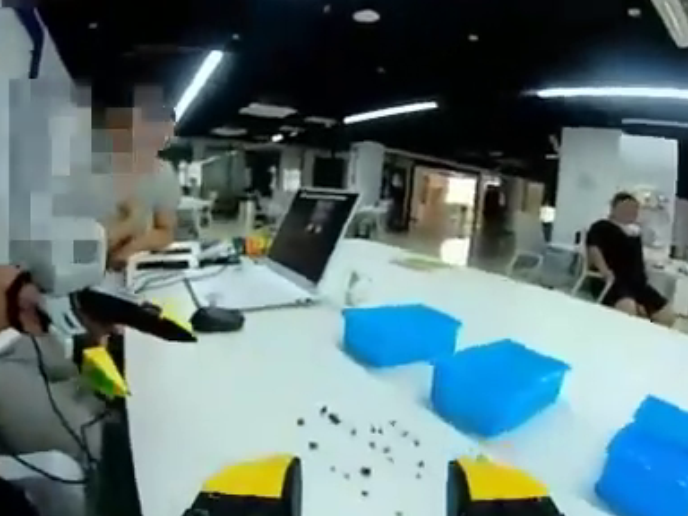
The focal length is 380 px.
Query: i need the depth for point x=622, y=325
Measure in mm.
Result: Approximately 760 mm.
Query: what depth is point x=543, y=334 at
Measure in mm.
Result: Approximately 688 mm.
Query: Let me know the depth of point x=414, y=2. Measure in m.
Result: Approximately 2.504 m.
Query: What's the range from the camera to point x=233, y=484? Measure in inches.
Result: Approximately 3.1 in.
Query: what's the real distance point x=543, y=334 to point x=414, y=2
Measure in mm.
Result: Approximately 2871 mm.
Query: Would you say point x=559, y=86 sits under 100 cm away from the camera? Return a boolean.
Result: False
